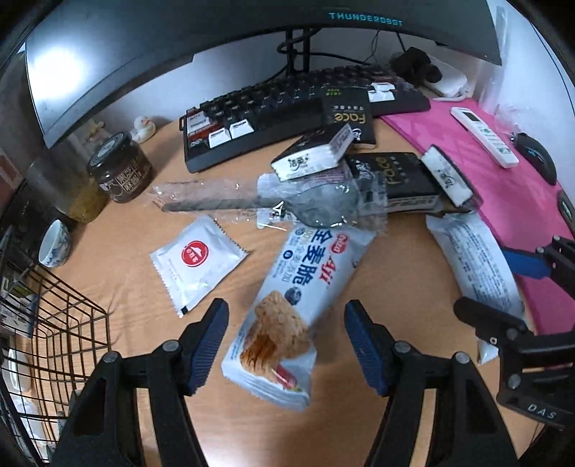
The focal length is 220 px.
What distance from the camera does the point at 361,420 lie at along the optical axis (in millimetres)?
93

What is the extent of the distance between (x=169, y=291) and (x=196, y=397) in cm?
7.9

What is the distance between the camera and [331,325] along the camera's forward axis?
0.411ft

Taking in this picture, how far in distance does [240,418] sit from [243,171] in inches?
7.86

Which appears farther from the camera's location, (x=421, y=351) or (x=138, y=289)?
(x=138, y=289)

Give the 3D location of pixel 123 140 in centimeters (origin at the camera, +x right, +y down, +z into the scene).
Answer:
(-17.0, -10.9, 16.7)

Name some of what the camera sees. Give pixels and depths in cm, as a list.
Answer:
- keyboard [287,107]: 20.1 cm

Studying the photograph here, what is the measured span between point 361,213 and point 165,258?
14.7 cm

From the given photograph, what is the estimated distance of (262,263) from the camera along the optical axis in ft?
0.494

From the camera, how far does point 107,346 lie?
5.12 inches

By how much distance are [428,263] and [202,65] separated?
14.77 inches

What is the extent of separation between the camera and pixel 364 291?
13.2 centimetres

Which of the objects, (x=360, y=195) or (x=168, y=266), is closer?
(x=360, y=195)

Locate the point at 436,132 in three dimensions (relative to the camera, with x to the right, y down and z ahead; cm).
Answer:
(18.3, -13.5, 19.6)

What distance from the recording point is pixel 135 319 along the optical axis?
0.462ft

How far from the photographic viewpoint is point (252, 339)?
0.106 meters

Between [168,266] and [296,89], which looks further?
[296,89]

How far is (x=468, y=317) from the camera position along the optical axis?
99 mm
